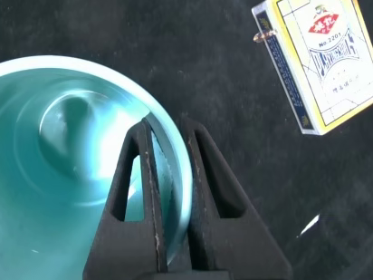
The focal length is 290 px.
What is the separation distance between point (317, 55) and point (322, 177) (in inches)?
3.65

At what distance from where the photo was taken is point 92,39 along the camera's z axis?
0.540 ft

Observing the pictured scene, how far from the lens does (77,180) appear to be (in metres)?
0.14

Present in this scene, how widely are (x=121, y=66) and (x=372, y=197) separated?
0.23 meters

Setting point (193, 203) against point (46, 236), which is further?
point (46, 236)

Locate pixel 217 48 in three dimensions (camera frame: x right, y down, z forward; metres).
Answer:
(0.019, -0.059, 0.195)

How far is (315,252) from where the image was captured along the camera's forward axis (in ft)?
0.81

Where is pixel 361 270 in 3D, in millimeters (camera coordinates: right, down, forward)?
(143, 108, 266)

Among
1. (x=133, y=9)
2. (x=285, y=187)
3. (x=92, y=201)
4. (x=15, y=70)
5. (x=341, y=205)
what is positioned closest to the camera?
(x=15, y=70)

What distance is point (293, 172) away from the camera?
0.751 feet

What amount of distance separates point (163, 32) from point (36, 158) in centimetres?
10.6

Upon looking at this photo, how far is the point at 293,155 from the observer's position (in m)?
0.23

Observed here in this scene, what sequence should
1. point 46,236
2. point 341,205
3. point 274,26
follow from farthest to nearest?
point 341,205, point 274,26, point 46,236

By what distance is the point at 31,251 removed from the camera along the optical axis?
10.4cm

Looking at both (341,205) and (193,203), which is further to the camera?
(341,205)

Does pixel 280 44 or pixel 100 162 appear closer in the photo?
pixel 100 162

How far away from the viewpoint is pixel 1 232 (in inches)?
3.82

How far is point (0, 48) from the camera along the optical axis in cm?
14.6

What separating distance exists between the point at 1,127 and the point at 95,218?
0.06 meters

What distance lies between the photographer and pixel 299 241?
0.24 m

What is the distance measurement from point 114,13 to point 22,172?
10.5cm

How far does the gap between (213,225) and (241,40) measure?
0.15 meters

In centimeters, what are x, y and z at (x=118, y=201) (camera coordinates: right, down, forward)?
(-1.9, 1.8, 8.2)
